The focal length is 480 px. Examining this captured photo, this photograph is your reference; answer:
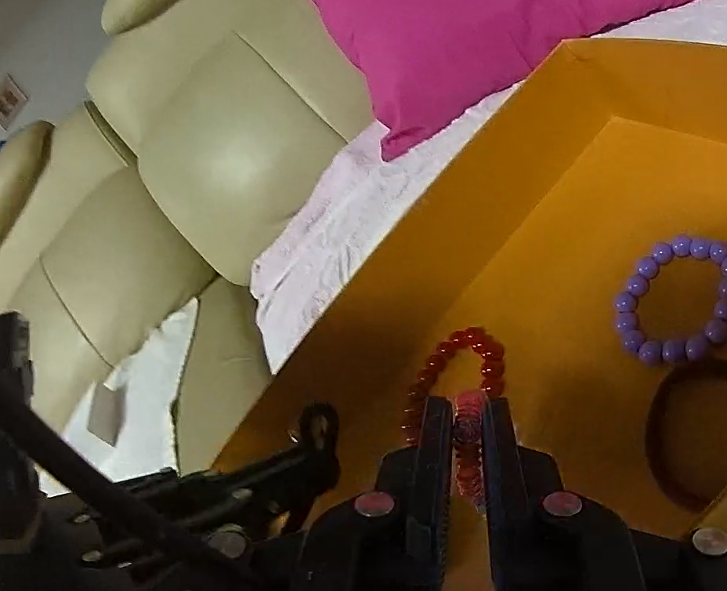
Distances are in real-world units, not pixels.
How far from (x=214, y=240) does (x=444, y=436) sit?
0.548 metres

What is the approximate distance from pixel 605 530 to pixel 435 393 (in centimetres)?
17.5

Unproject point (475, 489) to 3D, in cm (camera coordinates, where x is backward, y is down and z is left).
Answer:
(-11.0, 4.8, -2.6)

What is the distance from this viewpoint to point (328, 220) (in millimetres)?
483

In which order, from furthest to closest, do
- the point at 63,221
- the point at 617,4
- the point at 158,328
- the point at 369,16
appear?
the point at 63,221 > the point at 158,328 > the point at 369,16 > the point at 617,4

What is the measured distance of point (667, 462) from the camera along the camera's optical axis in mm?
133

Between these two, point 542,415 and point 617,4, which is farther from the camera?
point 617,4

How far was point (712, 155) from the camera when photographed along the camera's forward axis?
17.7 cm

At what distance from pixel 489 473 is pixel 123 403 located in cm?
57.7

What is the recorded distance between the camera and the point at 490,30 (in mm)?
362

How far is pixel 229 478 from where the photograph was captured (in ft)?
0.600

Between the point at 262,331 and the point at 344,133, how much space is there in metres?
0.238

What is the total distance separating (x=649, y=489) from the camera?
5.22 inches

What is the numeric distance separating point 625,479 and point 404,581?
114 millimetres

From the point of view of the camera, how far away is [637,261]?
185 mm

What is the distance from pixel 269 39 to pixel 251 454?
48.4 centimetres

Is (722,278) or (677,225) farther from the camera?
(677,225)

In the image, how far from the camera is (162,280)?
2.330 ft

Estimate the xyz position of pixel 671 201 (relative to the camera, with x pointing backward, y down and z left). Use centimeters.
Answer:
(-18.5, -4.4, -14.0)

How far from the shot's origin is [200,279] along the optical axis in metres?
0.743

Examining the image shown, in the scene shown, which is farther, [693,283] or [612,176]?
[612,176]

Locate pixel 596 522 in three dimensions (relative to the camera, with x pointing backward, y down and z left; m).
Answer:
(-0.066, 0.038, -0.036)

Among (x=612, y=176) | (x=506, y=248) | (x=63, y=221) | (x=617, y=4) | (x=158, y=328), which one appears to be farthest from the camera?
(x=63, y=221)
